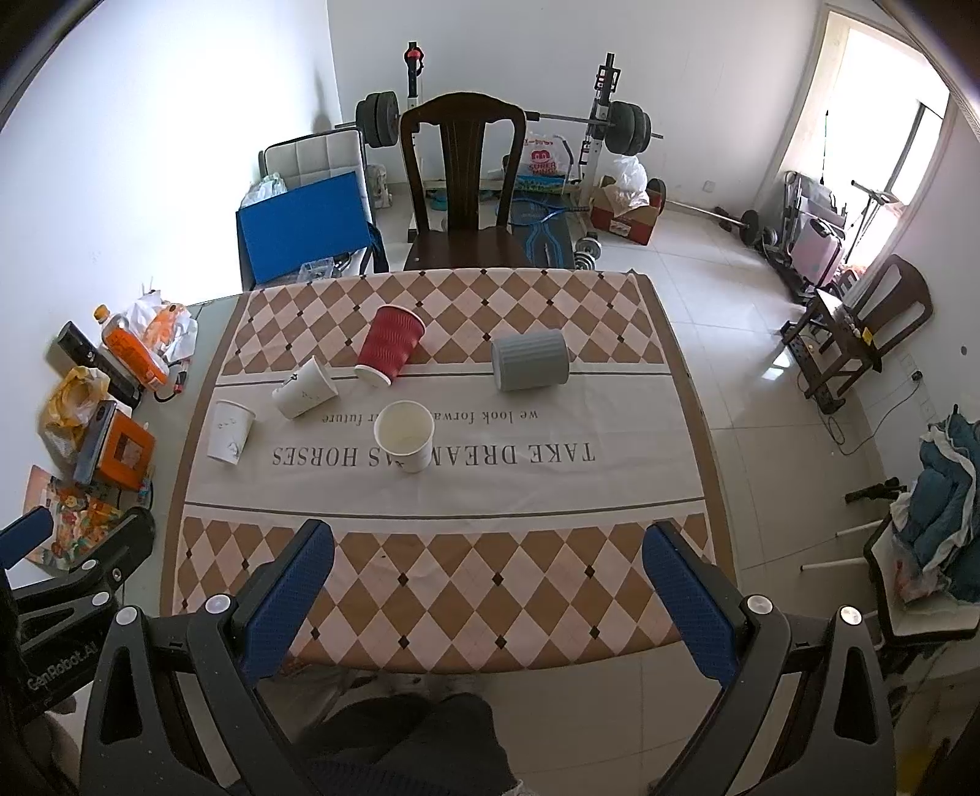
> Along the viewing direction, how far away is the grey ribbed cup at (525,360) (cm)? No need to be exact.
about 53 cm
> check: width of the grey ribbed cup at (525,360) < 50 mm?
no
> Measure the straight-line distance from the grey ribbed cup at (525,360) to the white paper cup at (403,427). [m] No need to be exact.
about 0.19 m
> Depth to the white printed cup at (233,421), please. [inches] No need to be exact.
about 19 in
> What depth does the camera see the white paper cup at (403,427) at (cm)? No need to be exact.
about 46 cm
